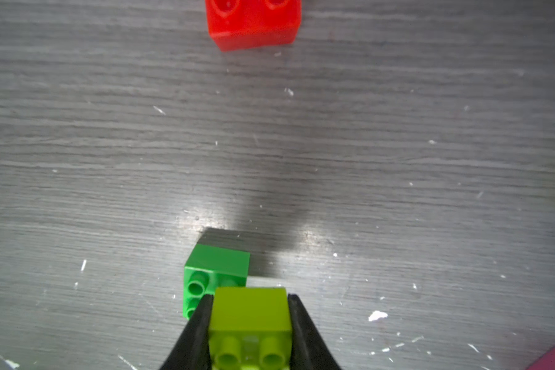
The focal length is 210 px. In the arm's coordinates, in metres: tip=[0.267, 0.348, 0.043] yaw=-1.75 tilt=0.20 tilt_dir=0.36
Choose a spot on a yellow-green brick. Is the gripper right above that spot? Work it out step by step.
Yellow-green brick: pixel (248, 317)
Going straight down, the gripper lands at: (257, 305)
Gap right in the picture ≈ -0.002 m
Gap up in the picture ≈ 0.009 m (measured parallel to the ground, though from here the point appears below the landing spot)
Picture right, in the arm's axes = (cos(yaw), sin(yaw)) = (cos(-1.75), sin(-1.75)) = (-0.178, -0.984)
Picture up, in the arm's axes = (-sin(yaw), cos(yaw)) = (0.984, -0.178)
Move = gap right * picture right + gap up * picture up = -0.002 * (-0.178, -0.984) + 0.009 * (0.984, -0.178) = (0.009, 0.000) m
New position = tip + move = (0.267, 0.348) + (0.009, 0.000) = (0.276, 0.348) m
Distance to move = sqrt(0.009^2 + 0.000^2) = 0.009 m
Lined up (within 0.02 m)? 0.009 < 0.02, so yes
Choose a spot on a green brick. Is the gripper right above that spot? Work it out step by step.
Green brick: pixel (215, 272)
Going straight down, the gripper lands at: (257, 305)
Gap right in the picture ≈ -0.021 m
Gap up in the picture ≈ 0.009 m
Picture right, in the arm's axes = (cos(yaw), sin(yaw)) = (cos(-1.75), sin(-1.75)) = (-0.178, -0.984)
Picture up, in the arm's axes = (-sin(yaw), cos(yaw)) = (0.984, -0.178)
Move = gap right * picture right + gap up * picture up = -0.021 * (-0.178, -0.984) + 0.009 * (0.984, -0.178) = (0.013, 0.019) m
New position = tip + move = (0.267, 0.348) + (0.013, 0.019) = (0.280, 0.367) m
Distance to move = sqrt(0.013^2 + 0.019^2) = 0.023 m
Lined up (within 0.02 m)? 0.023 >= 0.02, so no
